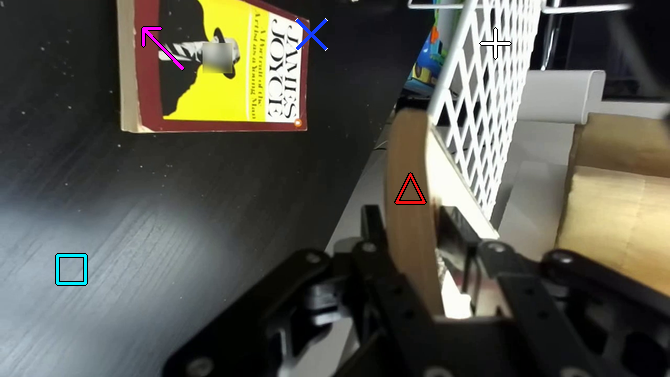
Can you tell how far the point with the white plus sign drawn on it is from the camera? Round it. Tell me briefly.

Close to 28 cm.

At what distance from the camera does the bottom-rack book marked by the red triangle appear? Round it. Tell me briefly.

Approximately 13 cm.

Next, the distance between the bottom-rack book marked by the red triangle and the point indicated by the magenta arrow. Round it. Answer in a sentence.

It comes to 20 cm.

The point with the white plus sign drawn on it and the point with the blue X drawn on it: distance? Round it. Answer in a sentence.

That's roughly 19 cm.

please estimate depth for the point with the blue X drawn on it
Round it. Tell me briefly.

Around 40 cm.

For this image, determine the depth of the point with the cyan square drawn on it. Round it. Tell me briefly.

Approximately 23 cm.

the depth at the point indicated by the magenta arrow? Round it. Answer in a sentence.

It's 23 cm away.

